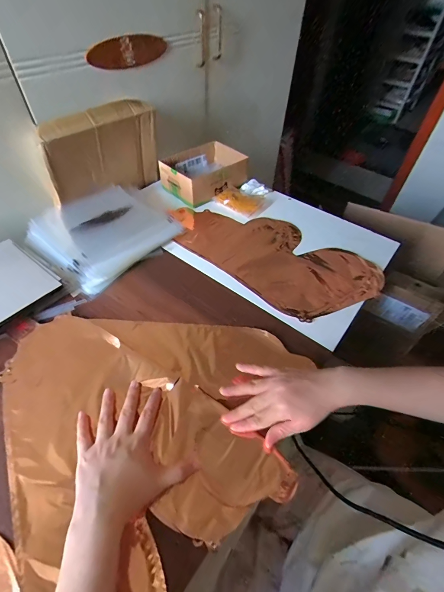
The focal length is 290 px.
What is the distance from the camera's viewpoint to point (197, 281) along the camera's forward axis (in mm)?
543

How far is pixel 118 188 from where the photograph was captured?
2.185ft

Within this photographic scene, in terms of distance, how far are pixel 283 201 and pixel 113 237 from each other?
41.5cm

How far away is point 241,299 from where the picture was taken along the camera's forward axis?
0.519 meters

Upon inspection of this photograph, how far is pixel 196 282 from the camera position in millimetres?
542

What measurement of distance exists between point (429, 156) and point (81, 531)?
0.928 meters

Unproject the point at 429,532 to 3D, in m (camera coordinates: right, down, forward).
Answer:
(0.214, 0.244, 0.302)

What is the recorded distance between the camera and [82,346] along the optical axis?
43.6cm

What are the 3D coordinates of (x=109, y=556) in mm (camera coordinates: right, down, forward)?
(-101, 233, 261)

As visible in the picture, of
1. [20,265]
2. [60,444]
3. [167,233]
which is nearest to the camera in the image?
[60,444]

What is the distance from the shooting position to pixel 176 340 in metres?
0.452

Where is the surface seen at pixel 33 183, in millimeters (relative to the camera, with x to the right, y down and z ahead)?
(-365, -218, 567)

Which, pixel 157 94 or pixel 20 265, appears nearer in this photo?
pixel 20 265

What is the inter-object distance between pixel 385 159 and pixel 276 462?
0.706 metres

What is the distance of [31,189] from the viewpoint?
567 mm

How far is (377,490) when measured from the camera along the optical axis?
1.586 ft

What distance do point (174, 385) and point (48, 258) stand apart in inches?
13.89

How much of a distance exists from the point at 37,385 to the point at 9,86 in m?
0.481

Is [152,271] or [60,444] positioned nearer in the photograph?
[60,444]

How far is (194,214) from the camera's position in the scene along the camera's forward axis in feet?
2.222

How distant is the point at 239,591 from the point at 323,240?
71.5 centimetres

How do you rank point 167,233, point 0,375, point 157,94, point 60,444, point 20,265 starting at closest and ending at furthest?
point 60,444 < point 0,375 < point 20,265 < point 167,233 < point 157,94

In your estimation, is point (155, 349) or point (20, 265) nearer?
point (155, 349)
